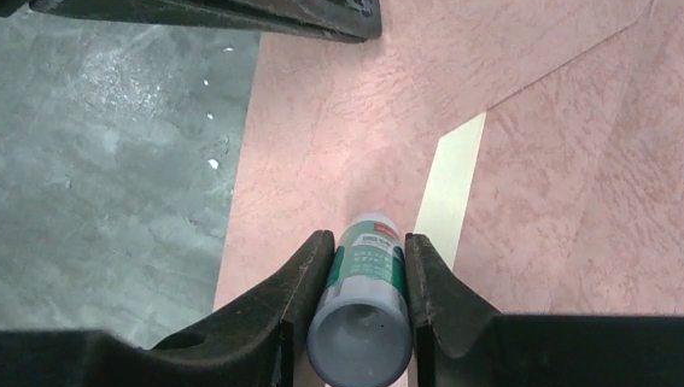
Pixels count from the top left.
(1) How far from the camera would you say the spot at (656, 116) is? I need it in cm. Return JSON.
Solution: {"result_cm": 14.9}
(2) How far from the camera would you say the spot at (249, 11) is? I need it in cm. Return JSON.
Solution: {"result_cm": 12.0}
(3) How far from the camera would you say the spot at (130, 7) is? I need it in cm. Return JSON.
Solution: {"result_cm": 11.2}
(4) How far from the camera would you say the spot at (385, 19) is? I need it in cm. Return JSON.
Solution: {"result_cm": 15.3}
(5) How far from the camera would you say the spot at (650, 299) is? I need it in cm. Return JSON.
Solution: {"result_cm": 16.6}
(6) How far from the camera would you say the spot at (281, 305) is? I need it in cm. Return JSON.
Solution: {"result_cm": 9.3}
